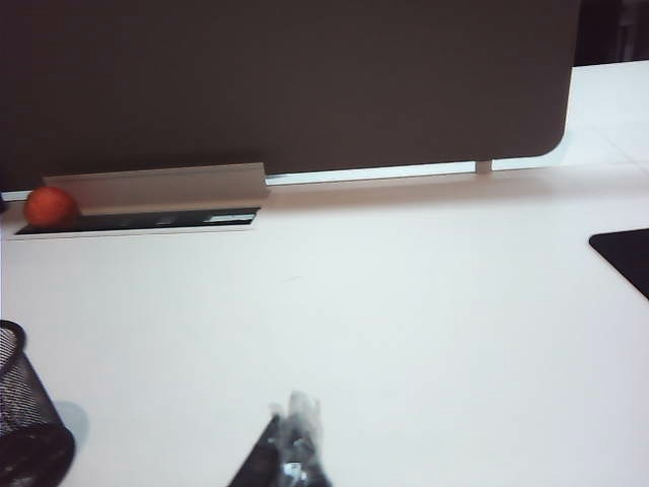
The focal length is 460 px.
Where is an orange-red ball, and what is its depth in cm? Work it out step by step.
Pixel: (51, 208)
Edge pixels: (51, 187), (51, 227)
Size in pixels = 227 - 187 = 40 px
Actual size ≈ 6.2 cm
Depth = focal length × actual size / size in pixels = 460 × 6.2 / 40 = 71.3 cm
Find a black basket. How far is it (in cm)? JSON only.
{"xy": [37, 445], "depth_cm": 29.8}
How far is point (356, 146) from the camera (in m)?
0.677
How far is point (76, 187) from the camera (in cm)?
73.6
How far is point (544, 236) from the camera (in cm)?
50.3
